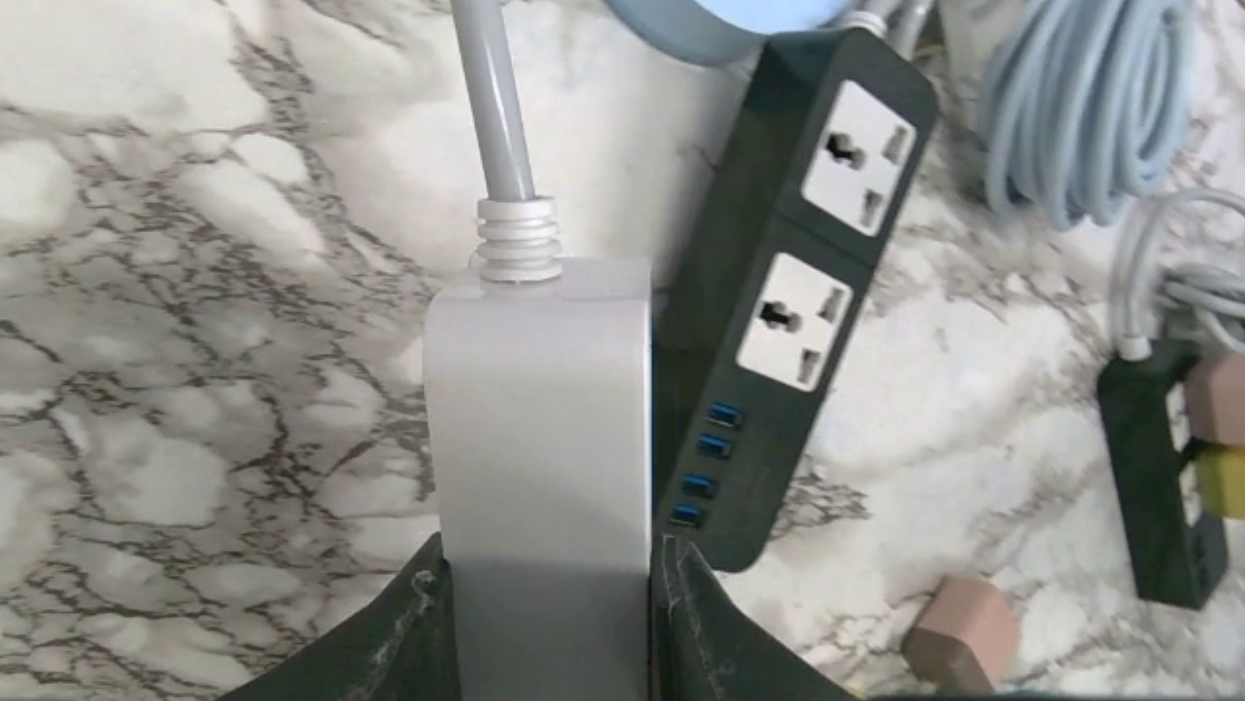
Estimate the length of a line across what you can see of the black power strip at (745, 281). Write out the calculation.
Actual span ≈ 5.4 cm
Edges: (684, 257), (850, 323)
Span in pixels = √((850 - 684)² + (323 - 257)²) = 179 px
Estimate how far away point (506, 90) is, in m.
0.123
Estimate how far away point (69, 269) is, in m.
0.183
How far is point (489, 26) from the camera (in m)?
0.121
